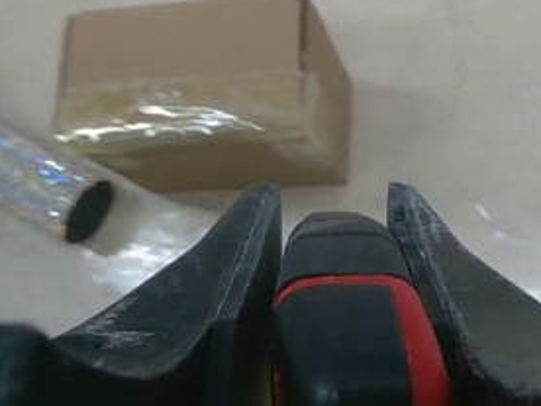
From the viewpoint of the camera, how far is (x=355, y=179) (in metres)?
0.403

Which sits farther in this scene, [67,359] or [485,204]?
[485,204]

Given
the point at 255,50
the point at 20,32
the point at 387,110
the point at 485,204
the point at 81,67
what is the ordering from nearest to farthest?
the point at 255,50
the point at 81,67
the point at 485,204
the point at 387,110
the point at 20,32

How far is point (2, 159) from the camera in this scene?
42.0 cm

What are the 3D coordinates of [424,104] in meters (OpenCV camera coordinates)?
(0.082, -0.052, 0.402)

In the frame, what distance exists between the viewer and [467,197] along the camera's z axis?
384 mm

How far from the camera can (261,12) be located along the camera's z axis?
32.5 centimetres

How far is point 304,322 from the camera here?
0.282 ft

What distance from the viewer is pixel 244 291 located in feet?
0.314

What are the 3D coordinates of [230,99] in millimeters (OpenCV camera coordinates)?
(-16, -43, 319)

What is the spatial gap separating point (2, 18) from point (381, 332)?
46.7 centimetres

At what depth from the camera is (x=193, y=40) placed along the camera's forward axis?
331 mm

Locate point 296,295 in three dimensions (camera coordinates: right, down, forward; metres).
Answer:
(0.003, 0.010, 0.091)

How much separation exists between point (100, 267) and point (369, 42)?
0.190m

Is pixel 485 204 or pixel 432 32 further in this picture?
pixel 432 32

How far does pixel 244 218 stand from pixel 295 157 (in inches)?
9.19

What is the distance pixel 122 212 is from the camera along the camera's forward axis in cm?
43.6

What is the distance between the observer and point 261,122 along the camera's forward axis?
31.4 centimetres

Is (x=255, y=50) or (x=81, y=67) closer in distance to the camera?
(x=255, y=50)

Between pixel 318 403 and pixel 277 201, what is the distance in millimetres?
61

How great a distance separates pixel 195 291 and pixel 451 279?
31 mm

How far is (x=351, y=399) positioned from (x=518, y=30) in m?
0.361

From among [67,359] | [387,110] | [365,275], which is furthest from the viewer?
[387,110]
